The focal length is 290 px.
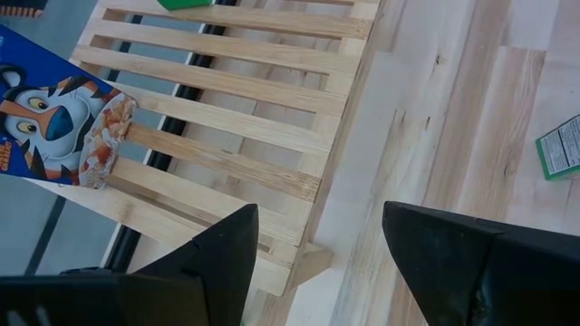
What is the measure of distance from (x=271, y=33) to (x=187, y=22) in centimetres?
8.0

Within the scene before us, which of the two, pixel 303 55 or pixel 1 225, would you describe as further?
pixel 1 225

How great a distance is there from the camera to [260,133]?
0.183 m

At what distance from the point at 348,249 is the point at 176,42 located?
26.1cm

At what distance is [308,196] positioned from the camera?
0.560ft

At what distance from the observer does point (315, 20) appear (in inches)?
7.71

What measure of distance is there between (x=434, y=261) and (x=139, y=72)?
23.6 centimetres

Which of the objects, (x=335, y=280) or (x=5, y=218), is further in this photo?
(x=5, y=218)

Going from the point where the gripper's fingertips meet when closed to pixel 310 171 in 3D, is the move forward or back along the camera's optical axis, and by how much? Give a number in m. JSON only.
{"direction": "forward", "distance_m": 0.062}

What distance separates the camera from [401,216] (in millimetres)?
91

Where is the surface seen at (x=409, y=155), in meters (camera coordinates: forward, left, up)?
(0.330, -0.131, 0.012)

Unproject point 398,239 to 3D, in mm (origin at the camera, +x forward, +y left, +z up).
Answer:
(93, -34, -23)

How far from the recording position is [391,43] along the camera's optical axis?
0.369m

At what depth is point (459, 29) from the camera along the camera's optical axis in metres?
0.348

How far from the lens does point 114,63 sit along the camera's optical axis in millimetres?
235

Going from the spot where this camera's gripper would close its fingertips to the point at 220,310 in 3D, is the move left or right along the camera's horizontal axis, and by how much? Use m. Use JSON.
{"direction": "left", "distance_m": 0.027}

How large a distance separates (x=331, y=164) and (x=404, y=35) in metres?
0.276

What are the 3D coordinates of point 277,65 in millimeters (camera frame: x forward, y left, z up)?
(195, 10, 67)

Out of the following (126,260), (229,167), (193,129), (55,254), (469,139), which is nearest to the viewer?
(229,167)

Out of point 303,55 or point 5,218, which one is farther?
point 5,218

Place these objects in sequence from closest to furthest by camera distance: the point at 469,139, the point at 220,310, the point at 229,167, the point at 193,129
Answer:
the point at 220,310
the point at 229,167
the point at 469,139
the point at 193,129

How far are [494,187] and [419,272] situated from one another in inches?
10.83

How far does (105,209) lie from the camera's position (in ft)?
0.679

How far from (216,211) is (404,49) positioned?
311 mm

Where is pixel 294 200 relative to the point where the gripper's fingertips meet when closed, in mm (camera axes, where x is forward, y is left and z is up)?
(63, 9, -1)

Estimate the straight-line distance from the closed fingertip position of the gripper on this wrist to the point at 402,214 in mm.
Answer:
31

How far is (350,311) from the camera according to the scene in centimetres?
30.8
